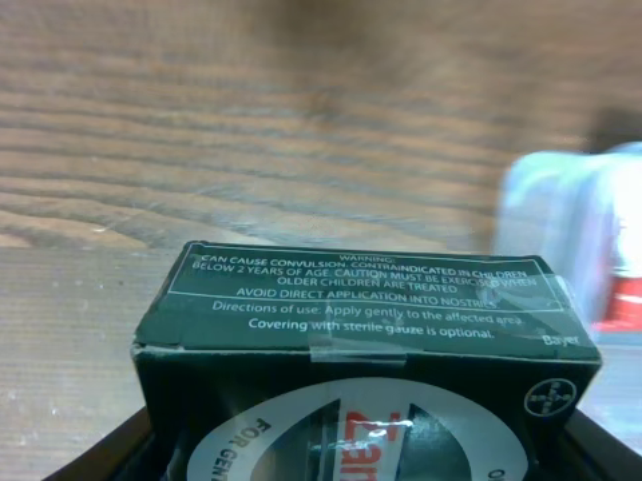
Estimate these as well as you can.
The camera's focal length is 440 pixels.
### Pick the nearer of the spot at pixel (171, 67) and the spot at pixel (272, 446).
A. the spot at pixel (171, 67) B. the spot at pixel (272, 446)
B

### Tell me if the spot at pixel (189, 449) is farther away than the spot at pixel (562, 265).
A. Yes B. No
B

### For my depth test, please say which of the spot at pixel (250, 265) and the spot at pixel (217, 210) is the farther object.
A. the spot at pixel (217, 210) B. the spot at pixel (250, 265)
A

### Let me know the depth of the spot at pixel (171, 434).
A. 0.180 m B. 0.065 m C. 0.091 m D. 0.128 m
B

### What's the spatial distance between the spot at pixel (250, 265) and the spot at pixel (171, 434)?
A. 0.028 m B. 0.056 m
A

